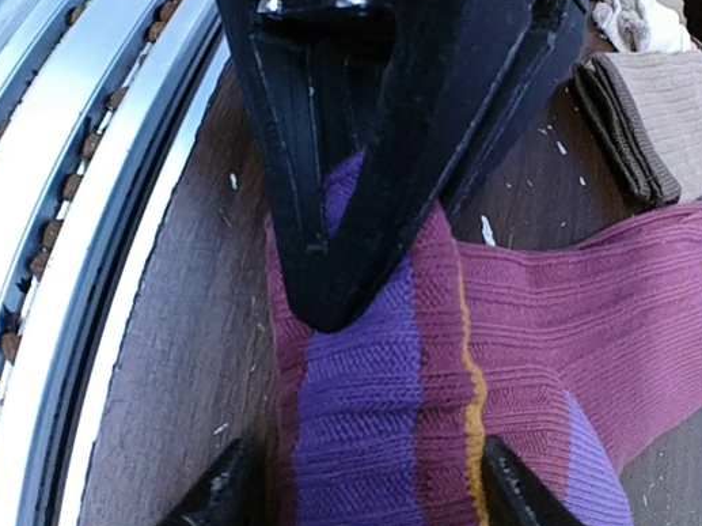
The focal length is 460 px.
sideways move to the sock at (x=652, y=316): right 9.9 cm
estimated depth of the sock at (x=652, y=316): 13.4 cm
